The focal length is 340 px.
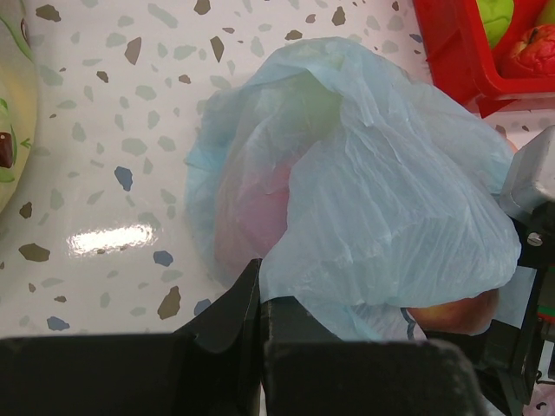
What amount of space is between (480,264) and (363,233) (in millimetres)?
43

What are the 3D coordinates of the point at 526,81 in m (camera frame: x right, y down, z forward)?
(0.211, -0.112, 0.289)

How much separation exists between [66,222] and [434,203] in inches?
10.31

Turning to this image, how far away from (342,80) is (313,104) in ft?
0.08

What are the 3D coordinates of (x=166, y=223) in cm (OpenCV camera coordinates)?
(-9.5, 1.0, 27.5)

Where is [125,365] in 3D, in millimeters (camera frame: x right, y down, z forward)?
(-15, 15, 32)

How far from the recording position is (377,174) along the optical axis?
12.3 cm

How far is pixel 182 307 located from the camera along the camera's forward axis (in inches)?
10.48

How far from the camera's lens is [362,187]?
0.396ft

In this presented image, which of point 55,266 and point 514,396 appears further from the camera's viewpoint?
point 55,266

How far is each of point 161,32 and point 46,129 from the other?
131mm

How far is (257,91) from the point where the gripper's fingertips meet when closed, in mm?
113

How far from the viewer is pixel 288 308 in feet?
0.30

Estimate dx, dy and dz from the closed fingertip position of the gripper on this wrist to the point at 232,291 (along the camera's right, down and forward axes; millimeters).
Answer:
(-7, 1, -44)

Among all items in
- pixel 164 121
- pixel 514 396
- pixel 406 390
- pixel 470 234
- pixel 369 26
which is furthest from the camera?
pixel 369 26

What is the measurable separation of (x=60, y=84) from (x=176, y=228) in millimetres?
153

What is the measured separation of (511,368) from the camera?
15.6 centimetres

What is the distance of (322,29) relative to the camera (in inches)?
13.55

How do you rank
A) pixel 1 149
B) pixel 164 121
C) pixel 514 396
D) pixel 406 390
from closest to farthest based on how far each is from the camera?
pixel 406 390, pixel 514 396, pixel 1 149, pixel 164 121

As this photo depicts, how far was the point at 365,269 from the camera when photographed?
4.31 inches

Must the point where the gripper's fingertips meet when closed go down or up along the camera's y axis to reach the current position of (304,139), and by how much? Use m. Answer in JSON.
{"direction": "up", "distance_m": 0.064}

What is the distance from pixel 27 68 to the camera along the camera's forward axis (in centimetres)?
24.6

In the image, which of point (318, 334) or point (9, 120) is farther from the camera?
point (9, 120)

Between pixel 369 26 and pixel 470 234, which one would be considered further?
pixel 369 26

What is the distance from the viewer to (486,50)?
0.28 metres

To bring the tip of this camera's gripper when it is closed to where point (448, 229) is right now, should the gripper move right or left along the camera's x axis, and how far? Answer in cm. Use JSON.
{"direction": "right", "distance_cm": 6.4}

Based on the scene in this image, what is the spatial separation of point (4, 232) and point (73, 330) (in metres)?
0.09
